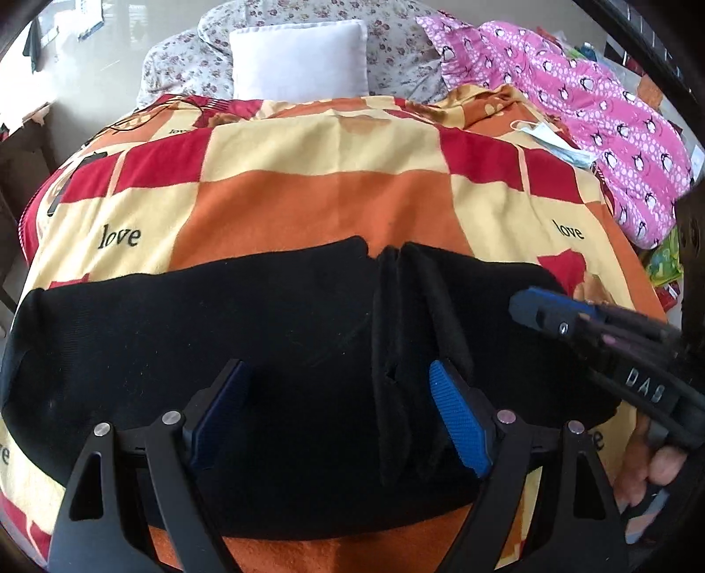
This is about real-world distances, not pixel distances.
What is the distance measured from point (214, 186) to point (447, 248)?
207 mm

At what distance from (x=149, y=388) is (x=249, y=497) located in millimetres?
75

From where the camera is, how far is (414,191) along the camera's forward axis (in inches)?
9.02

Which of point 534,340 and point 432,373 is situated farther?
point 534,340

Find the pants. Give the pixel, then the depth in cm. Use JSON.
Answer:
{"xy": [273, 352], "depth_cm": 12.6}

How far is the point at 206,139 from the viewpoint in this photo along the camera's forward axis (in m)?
0.224

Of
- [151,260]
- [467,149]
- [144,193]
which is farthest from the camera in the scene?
[467,149]

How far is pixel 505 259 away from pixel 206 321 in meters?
0.225

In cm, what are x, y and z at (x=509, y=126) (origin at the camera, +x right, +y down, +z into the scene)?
(39.5, -37.6, 45.7)

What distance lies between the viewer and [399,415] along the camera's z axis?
10.3 centimetres

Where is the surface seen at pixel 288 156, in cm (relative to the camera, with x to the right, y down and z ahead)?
(-4.6, -12.1, 22.6)

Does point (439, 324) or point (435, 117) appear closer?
point (439, 324)

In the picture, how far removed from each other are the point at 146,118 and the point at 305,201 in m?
0.671

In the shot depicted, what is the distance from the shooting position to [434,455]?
9.6 centimetres

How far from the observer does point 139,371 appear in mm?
114

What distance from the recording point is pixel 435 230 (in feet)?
0.699

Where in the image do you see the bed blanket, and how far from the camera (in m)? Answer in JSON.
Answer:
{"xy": [326, 206], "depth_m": 0.218}

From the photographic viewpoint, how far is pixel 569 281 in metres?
0.183

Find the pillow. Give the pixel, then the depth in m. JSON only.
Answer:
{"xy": [299, 61], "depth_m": 0.524}

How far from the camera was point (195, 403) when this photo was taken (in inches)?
3.04
